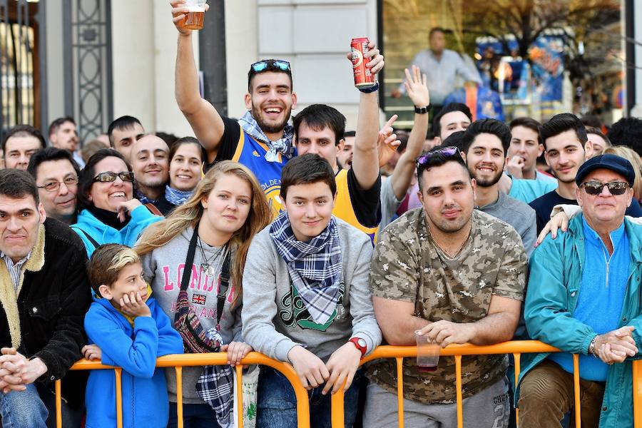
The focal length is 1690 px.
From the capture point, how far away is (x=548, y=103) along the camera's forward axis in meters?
25.2

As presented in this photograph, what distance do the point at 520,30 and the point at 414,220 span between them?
16.3 metres

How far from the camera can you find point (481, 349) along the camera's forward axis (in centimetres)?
890

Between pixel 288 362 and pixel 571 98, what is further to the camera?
pixel 571 98

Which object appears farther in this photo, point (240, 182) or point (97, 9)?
point (97, 9)

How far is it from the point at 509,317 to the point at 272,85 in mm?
2704

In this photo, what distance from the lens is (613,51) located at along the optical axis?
76.3 feet

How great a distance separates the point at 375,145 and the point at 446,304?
4.55ft

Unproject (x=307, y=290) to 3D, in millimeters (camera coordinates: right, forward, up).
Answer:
(-69, 8906, -404)

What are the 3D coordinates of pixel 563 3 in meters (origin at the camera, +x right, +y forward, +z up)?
(3.57, 24.95, 3.10)

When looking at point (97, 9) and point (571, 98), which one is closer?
point (97, 9)

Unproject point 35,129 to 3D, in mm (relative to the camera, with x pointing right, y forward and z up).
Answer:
(-2503, 14820, 741)

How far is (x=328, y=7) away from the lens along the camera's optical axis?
20781mm

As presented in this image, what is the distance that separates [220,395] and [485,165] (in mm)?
3116

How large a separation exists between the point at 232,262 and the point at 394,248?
99 cm

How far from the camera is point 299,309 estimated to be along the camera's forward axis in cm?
902

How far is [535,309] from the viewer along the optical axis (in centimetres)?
901

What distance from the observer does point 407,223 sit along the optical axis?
9250mm

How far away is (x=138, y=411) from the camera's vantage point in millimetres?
8922

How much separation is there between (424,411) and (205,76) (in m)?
4.96

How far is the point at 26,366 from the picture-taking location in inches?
333

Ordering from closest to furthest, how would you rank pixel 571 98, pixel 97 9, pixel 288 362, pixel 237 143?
1. pixel 288 362
2. pixel 237 143
3. pixel 97 9
4. pixel 571 98

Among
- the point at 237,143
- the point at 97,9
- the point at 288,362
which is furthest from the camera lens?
the point at 97,9
